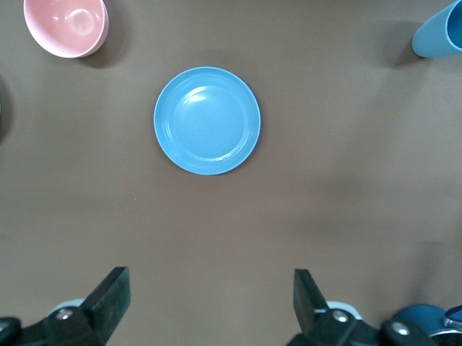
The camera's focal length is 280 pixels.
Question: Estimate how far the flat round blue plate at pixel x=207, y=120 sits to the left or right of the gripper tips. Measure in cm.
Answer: 3.4cm to the left, more or less.

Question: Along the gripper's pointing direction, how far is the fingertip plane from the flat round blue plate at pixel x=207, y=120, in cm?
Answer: About 38.6cm along the axis.

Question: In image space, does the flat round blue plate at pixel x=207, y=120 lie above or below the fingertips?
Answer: The flat round blue plate at pixel x=207, y=120 appears above the fingertips in the picture.

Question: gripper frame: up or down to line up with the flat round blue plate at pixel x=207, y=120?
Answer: Move up.

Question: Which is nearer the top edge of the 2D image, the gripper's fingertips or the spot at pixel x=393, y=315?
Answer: The gripper's fingertips are nearer the top of the 2D image than the spot at pixel x=393, y=315.

